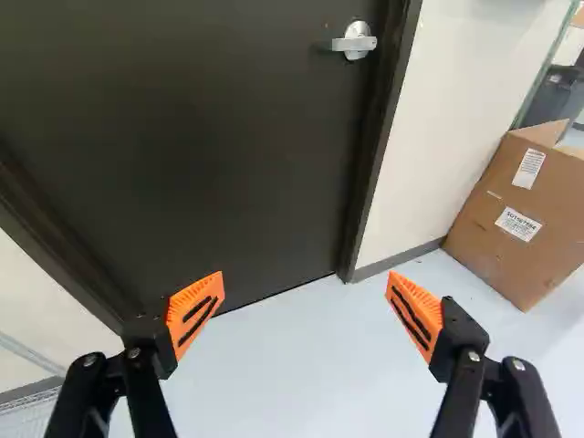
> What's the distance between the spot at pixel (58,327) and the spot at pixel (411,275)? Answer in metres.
roughly 1.413 metres
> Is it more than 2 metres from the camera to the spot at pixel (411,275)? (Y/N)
N
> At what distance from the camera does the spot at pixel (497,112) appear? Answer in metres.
roughly 0.821 metres
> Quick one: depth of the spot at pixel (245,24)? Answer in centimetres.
roughly 46.5 centimetres
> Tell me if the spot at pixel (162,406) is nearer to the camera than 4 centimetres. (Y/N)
N
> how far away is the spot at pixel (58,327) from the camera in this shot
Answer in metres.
roughly 0.641 metres
